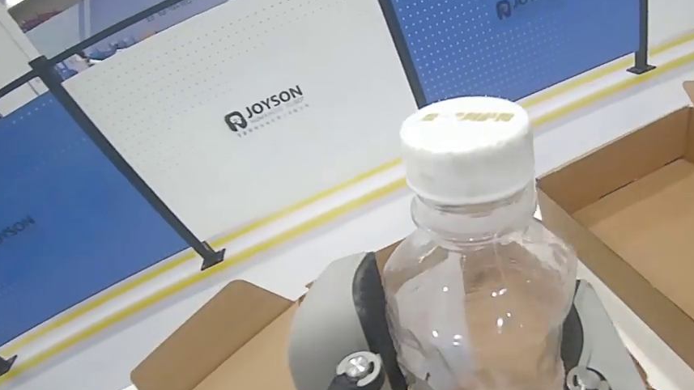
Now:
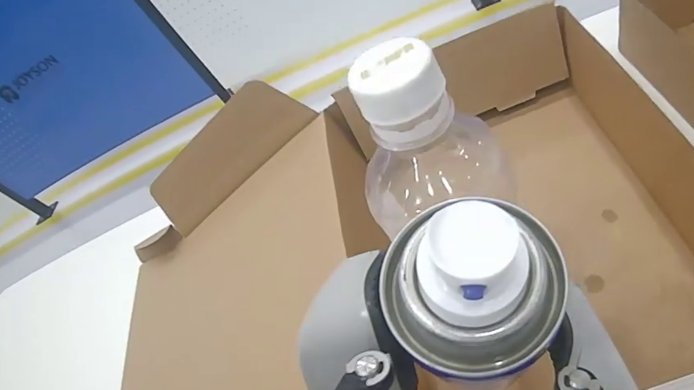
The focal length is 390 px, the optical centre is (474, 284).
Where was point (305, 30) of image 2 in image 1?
[279, 187]
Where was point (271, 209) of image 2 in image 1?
out of view
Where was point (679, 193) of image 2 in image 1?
hidden
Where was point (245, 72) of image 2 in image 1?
[221, 226]
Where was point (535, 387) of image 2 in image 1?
out of view
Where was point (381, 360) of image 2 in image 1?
on the gripper
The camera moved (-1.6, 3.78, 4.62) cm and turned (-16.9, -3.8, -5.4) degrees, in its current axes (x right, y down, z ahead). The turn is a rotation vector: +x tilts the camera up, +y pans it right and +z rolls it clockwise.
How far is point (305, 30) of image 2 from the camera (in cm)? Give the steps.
In image 1: (279, 187)
Lens distortion: too large to triangulate
Estimated depth ≈ 192.9 cm
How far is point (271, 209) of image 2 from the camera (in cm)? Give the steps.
In image 1: out of view, so can't triangulate
Estimated depth ≈ 31.3 cm
